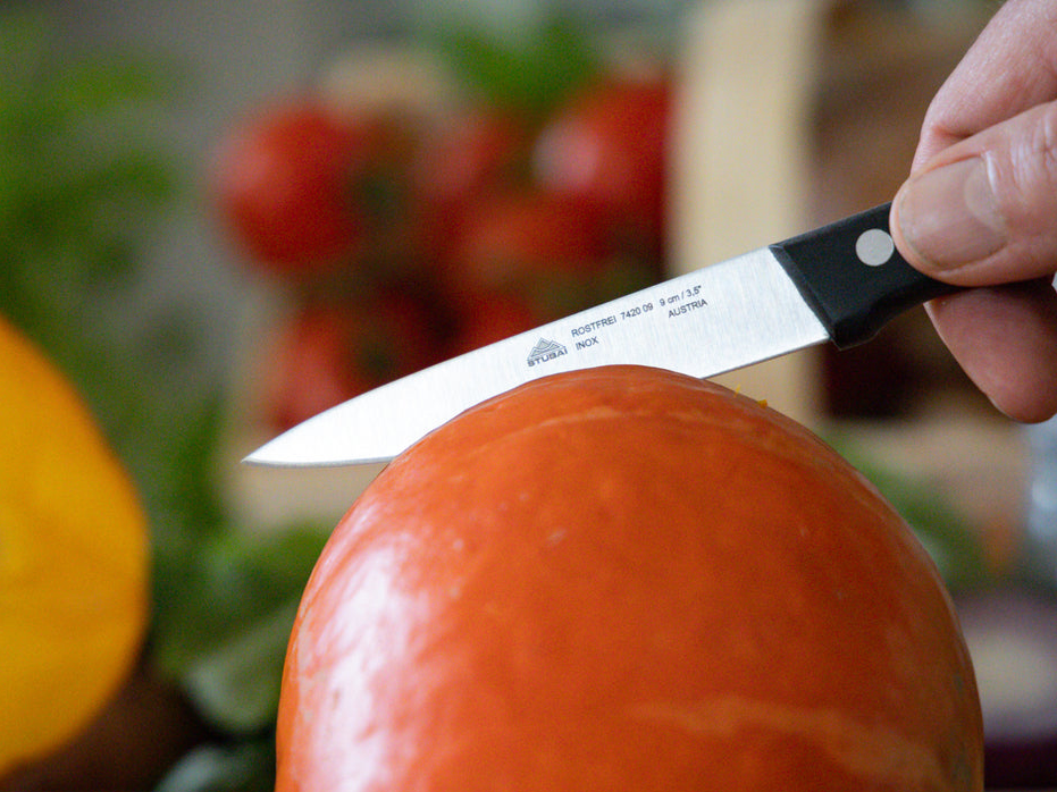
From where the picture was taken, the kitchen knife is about 0.387 metres away.
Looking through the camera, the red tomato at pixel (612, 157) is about 0.693 metres away.
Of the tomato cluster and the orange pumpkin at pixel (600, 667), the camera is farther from the tomato cluster.
